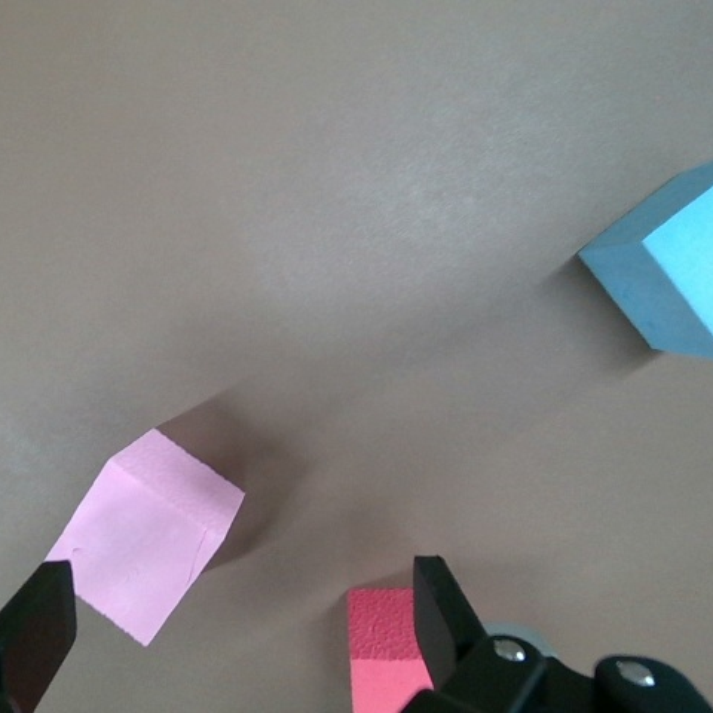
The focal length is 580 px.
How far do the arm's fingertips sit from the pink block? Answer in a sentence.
Measured at the fingertips, my distance to the pink block is 9.6 cm.

